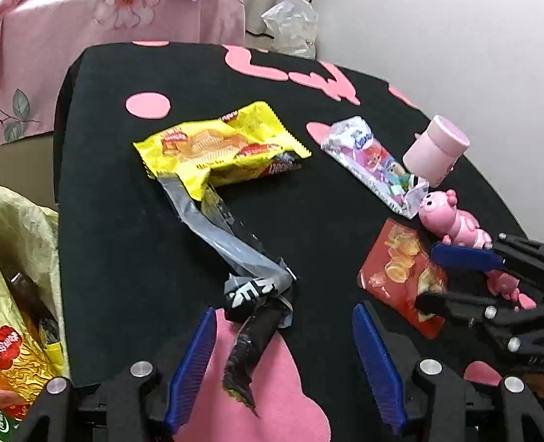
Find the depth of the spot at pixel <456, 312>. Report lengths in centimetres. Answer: Approximately 14.7 centimetres
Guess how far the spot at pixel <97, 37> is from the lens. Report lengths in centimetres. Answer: Approximately 34.7 centimetres
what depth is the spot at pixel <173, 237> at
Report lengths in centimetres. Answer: Approximately 15.7 centimetres
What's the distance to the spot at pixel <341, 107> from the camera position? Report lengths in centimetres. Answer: Approximately 34.3 centimetres
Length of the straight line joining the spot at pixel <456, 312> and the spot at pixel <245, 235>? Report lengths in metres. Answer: Approximately 0.130 metres
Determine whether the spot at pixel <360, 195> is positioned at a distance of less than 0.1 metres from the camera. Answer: No
